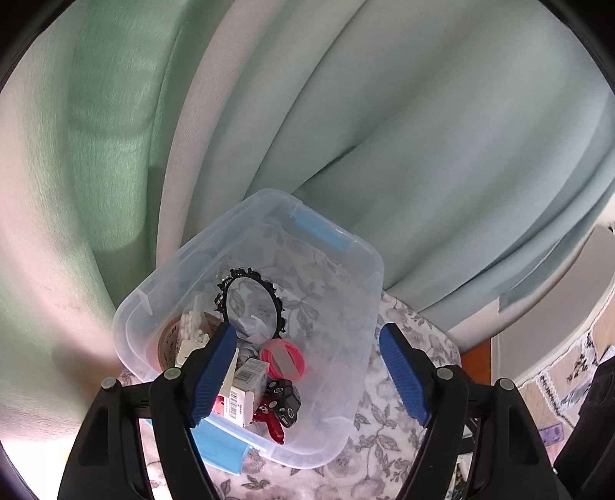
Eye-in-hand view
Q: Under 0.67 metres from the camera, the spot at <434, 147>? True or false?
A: True.
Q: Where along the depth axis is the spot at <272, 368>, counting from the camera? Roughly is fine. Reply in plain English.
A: I'd say 0.27 metres.
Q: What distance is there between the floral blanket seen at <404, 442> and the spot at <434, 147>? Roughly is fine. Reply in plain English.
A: About 0.50 metres apart.
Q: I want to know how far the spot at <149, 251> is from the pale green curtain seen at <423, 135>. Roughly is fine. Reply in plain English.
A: Straight line: 0.50 metres.
